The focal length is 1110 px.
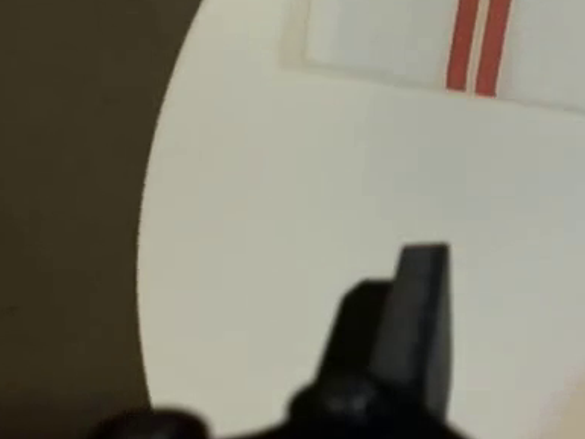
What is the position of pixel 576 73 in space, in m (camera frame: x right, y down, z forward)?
(0.131, -0.068, 0.506)

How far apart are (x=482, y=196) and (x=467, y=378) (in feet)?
0.384

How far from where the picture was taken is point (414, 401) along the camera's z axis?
0.120 m

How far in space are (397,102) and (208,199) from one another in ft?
0.404

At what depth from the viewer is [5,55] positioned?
1.525 m

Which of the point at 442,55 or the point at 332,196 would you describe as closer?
the point at 442,55

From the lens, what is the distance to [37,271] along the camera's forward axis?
1.699m

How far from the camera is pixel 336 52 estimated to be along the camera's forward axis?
1.779 ft

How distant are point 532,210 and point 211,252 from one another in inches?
7.09

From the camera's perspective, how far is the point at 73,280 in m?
1.687

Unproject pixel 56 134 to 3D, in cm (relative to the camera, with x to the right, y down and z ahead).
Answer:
(-30.0, -11.4, 156.5)

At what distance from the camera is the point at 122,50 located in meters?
1.469

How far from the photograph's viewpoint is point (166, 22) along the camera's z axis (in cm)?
142.7

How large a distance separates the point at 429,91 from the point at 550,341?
155mm

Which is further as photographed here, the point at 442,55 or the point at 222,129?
the point at 222,129

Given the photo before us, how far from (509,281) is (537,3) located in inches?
6.08

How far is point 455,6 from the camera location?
510 millimetres

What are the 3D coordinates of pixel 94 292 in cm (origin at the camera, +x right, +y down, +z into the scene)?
(-27.0, 10.2, 169.0)

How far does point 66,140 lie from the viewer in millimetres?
1564
